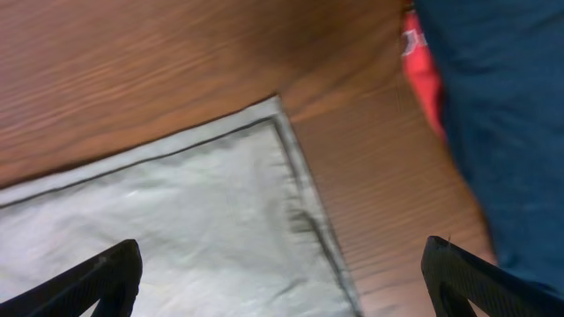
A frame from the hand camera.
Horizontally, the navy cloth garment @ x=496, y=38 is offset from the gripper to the right.
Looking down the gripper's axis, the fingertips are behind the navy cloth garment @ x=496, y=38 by 15 cm.
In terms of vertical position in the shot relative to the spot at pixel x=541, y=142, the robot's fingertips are further down.
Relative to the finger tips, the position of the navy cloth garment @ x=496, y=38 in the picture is higher.
